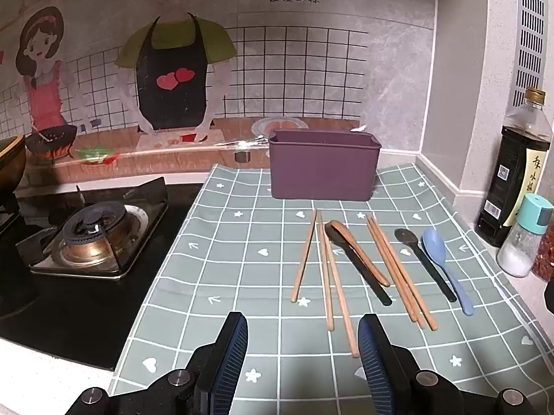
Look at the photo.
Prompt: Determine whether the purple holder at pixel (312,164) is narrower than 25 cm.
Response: yes

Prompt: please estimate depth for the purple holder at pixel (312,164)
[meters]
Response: 0.495 m

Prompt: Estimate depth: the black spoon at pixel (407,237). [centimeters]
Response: 44.0 cm

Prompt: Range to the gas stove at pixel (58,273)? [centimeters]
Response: 33.1 cm

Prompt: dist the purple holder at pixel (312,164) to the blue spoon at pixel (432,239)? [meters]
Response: 0.229 m

